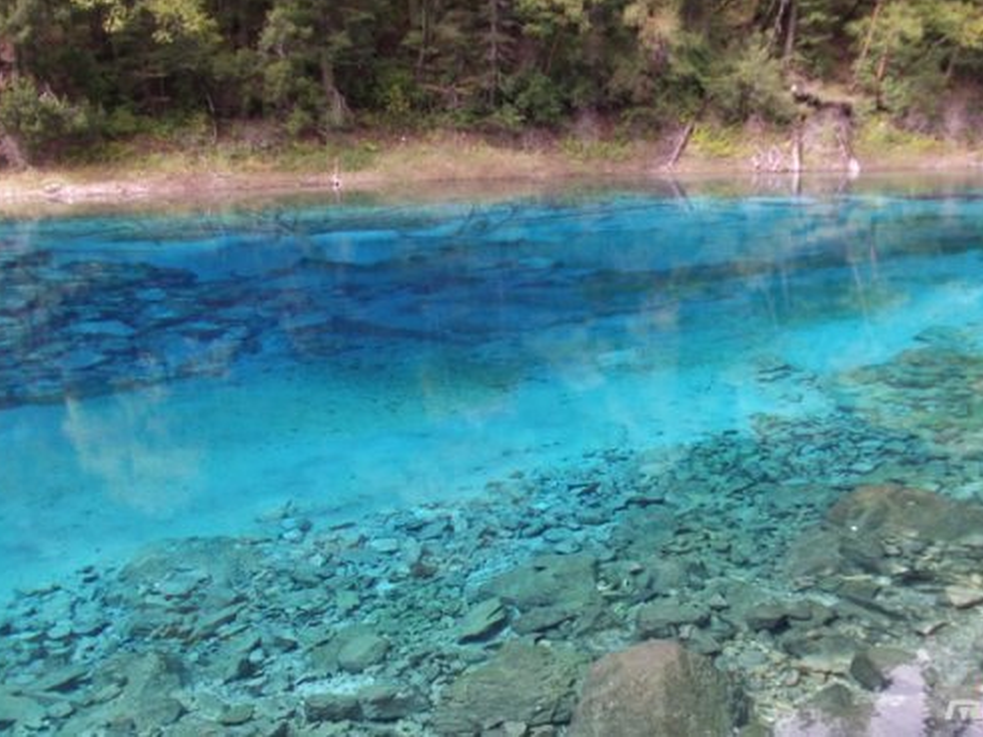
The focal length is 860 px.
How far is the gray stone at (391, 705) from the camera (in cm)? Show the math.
Endpoints: (360, 707), (421, 698)
True size ≈ 32.3 cm
Size in pixels = √((421 - 360)² + (707 - 698)²) = 62 px
Distance from the camera = focal length × true size / size in pixels = 860 × 32.3 / 62 = 448.0 cm
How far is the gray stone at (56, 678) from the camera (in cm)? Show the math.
Endpoints: (32, 688), (86, 669)
True size ≈ 32.3 cm
Size in pixels = √((86 - 32)² + (688 - 669)²) = 57 px
Distance from the camera = focal length × true size / size in pixels = 860 × 32.3 / 57 = 487.3 cm
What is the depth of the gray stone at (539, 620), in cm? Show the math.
Endpoints: (513, 623), (573, 615)
True size ≈ 37.4 cm
Size in pixels = √((573 - 513)² + (623 - 615)²) = 61 px
Distance from the camera = focal length × true size / size in pixels = 860 × 37.4 / 61 = 527.3 cm
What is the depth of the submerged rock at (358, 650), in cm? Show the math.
Endpoints: (336, 649), (388, 649)
True size ≈ 30.6 cm
Size in pixels = 388 - 336 = 52 px
Distance from the camera = focal length × true size / size in pixels = 860 × 30.6 / 52 = 506.1 cm
